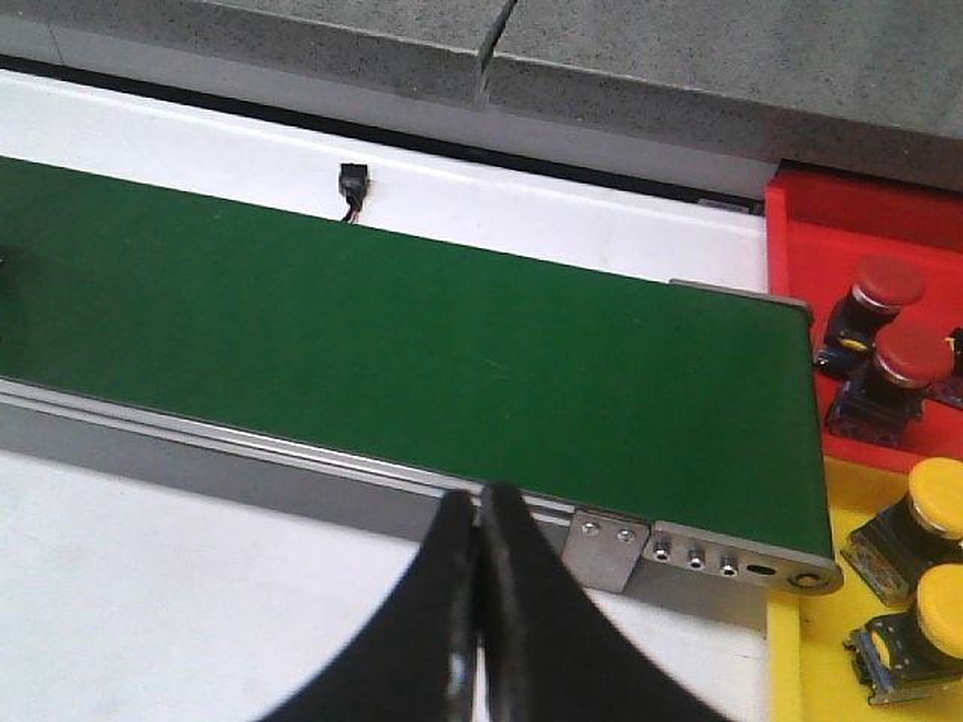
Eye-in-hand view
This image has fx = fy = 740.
**I'm curious how wide the red button at (888,279) is.
A. 4 cm
B. 27 cm
C. 14 cm
D. 7 cm**
A. 4 cm

**Could you check which is nearer to the camera, the red tray at (828,218) or the green conveyor belt at (577,384)?
A. the red tray
B. the green conveyor belt**
B. the green conveyor belt

**the depth at the red button at (888,279)?
A. 41 cm
B. 20 cm
C. 87 cm**
A. 41 cm

